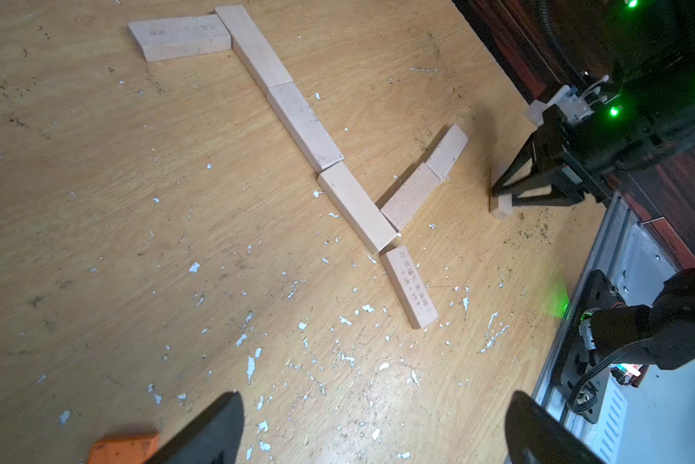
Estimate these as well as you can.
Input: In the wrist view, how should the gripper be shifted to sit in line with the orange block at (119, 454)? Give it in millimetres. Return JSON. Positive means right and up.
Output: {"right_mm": -141, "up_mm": -79}
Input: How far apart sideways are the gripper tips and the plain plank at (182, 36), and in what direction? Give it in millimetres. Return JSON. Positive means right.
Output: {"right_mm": -164}
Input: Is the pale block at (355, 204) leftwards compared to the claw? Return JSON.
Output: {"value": true}
